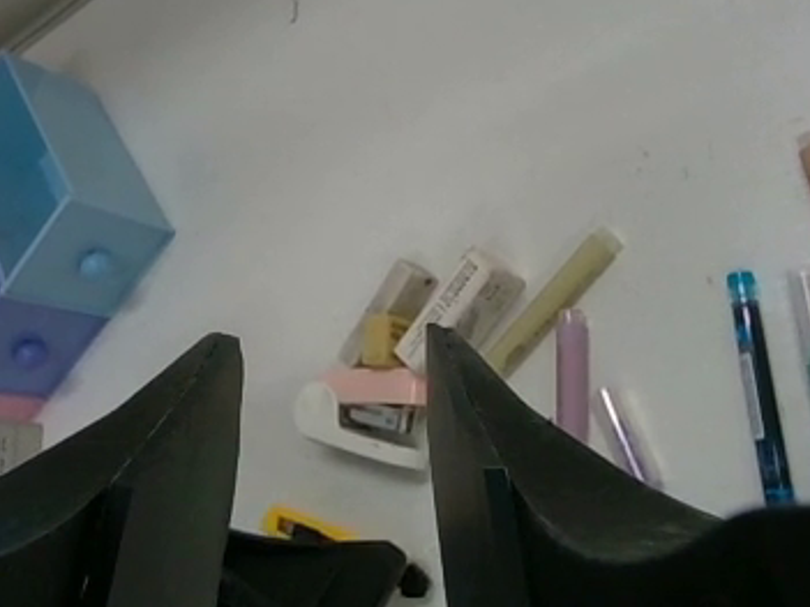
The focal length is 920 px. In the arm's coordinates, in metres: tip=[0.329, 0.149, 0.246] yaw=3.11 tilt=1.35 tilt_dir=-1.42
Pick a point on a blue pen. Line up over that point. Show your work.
Blue pen: at (758, 377)
Where the gripper would land: (764, 484)
Offset right in the picture ≈ 0.005 m
Offset up in the picture ≈ 0.035 m
Picture right, in the arm's axes = (cos(yaw), sin(yaw)) = (cos(3.11), sin(3.11)) = (-1.000, 0.032)
Picture up, in the arm's axes = (-sin(yaw), cos(yaw)) = (-0.032, -1.000)
Move = offset right · picture right + offset up · picture up = 0.005 · (-1.000, 0.032) + 0.035 · (-0.032, -1.000) = (-0.006, -0.035) m
Goal = tip + move = (0.329, 0.149) + (-0.006, -0.035) = (0.323, 0.114) m
Distance to move = √((-0.006)² + (-0.035)²) = 0.036 m
Lined up to begin with (within 0.02 m)? 0.036 ≥ 0.02, so no
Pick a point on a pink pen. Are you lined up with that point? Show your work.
Pink pen: at (573, 335)
Where the gripper would land: (764, 484)
Offset right in the picture ≈ -0.061 m
Offset up in the picture ≈ 0.063 m
Picture right, in the arm's axes = (cos(yaw), sin(yaw)) = (cos(3.11), sin(3.11)) = (-1.000, 0.032)
Picture up, in the arm's axes = (-sin(yaw), cos(yaw)) = (-0.032, -1.000)
Move = offset right · picture right + offset up · picture up = -0.061 · (-1.000, 0.032) + 0.063 · (-0.032, -1.000) = (0.059, -0.065) m
Goal = tip + move = (0.329, 0.149) + (0.059, -0.065) = (0.388, 0.084) m
Distance to move = √(0.059² + (-0.065)²) = 0.088 m
Lined up (within 0.02 m)? 0.088 ≥ 0.02, so no
